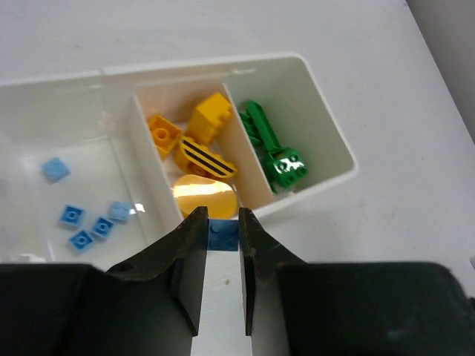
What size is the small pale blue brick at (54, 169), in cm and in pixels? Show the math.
Physical size ≈ 1.8 cm
Edges: (49, 161), (61, 178)
Size in the image = √((61 − 49)² + (178 − 161)²) = 21 px
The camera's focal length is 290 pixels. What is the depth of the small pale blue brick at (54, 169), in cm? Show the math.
Depth = focal length × physical size / size in the image = 290 × 1.8 / 21 = 24.9 cm
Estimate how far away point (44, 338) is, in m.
0.030
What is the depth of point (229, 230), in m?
0.139
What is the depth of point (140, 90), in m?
0.242
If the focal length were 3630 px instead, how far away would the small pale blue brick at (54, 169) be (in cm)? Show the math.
Depth = focal length × physical size / size in the image = 3630 × 1.8 / 21 = 311.1 cm
